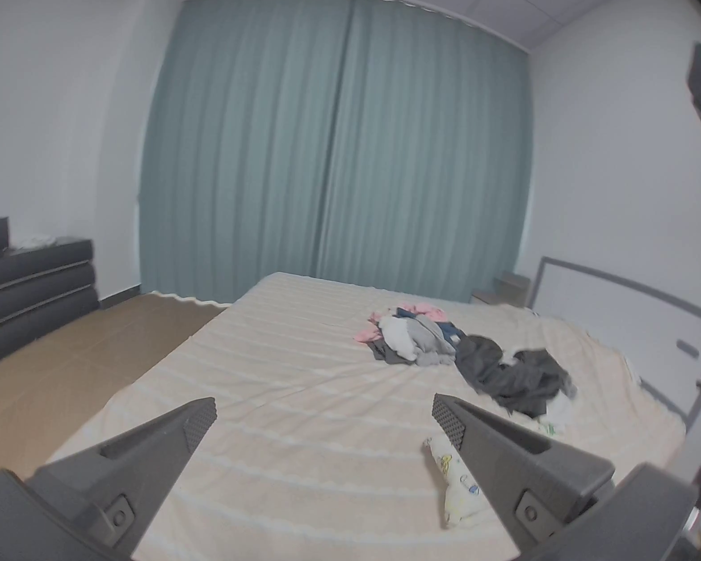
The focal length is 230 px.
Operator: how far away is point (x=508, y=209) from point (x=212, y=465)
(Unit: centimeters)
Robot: It comes to 237.3 cm.
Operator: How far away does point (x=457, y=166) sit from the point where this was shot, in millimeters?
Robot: Looks like 1648 mm.
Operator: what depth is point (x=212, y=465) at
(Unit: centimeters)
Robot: Roughly 23.8 cm.
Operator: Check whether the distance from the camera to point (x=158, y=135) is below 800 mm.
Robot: No.
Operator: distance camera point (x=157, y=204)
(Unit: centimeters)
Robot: Point (x=157, y=204) sits about 146.3 cm away.
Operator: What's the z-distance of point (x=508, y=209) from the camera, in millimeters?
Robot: It's roughly 1786 mm from the lens.
